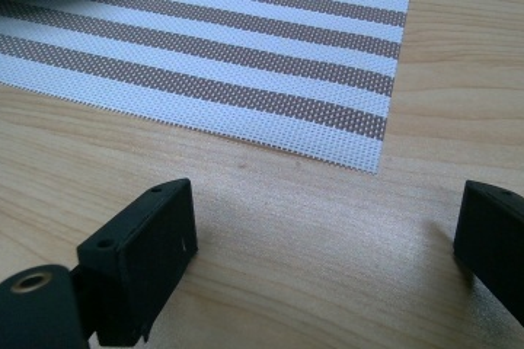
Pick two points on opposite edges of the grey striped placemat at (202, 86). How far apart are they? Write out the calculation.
True size ≈ 15.8 cm
Edge pixels: (18, 86), (392, 86)
Size in the image = 392 − 18 = 374 px
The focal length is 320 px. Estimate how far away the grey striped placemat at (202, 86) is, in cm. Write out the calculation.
Depth = focal length × true size / size in the image = 320 × 15.8 / 374 = 13.5 cm
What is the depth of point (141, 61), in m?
0.14
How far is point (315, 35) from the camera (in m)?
0.15
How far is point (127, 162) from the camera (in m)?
0.12
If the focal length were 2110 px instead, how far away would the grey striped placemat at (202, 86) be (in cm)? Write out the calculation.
Depth = focal length × true size / size in the image = 2110 × 15.8 / 374 = 89.1 cm
